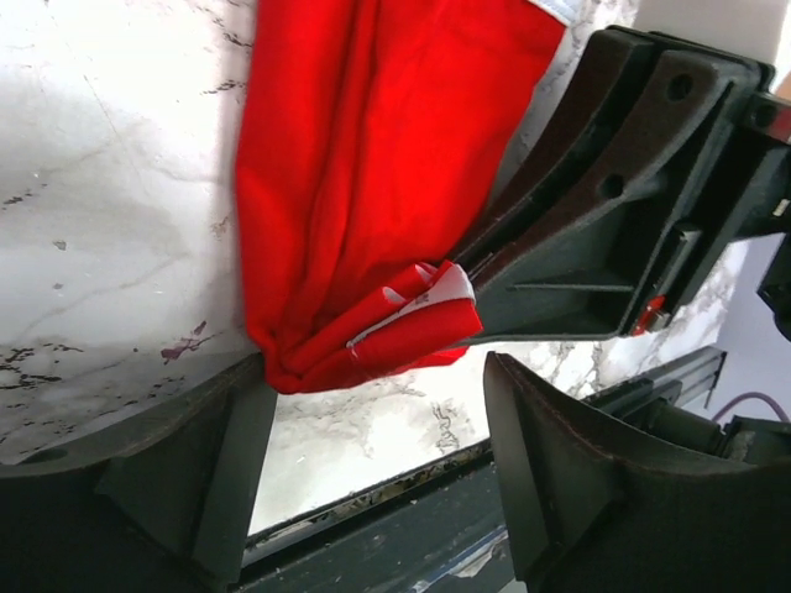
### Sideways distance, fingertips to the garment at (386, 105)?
0.3 centimetres to the right

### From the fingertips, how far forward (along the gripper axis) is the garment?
About 5.3 centimetres

